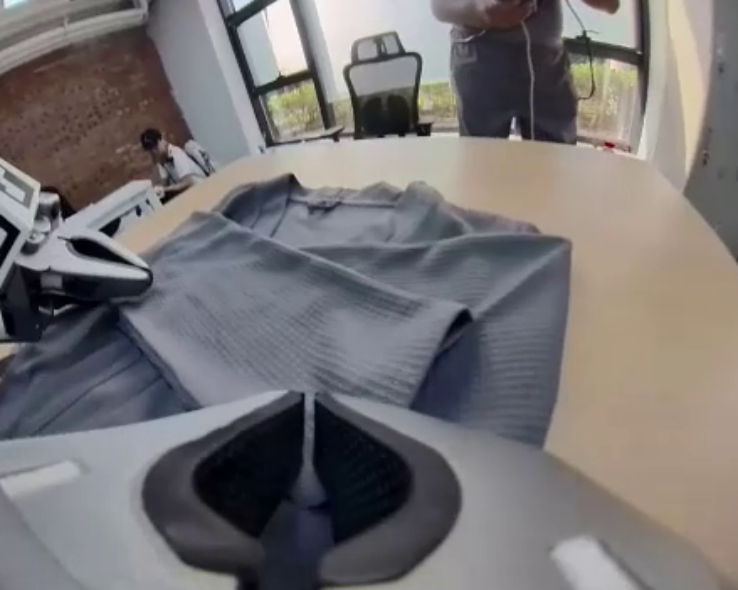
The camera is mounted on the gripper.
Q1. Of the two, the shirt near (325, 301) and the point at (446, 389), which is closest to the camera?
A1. The point at (446, 389).

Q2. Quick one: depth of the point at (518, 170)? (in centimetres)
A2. Roughly 31.1 cm.

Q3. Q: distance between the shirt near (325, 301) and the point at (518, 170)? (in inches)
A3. Roughly 12.6 in.

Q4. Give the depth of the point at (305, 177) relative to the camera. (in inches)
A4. Roughly 15.7 in.

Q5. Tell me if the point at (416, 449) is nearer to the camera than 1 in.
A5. Nope.

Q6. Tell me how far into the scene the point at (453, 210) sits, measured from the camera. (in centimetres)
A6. Roughly 22.9 cm.

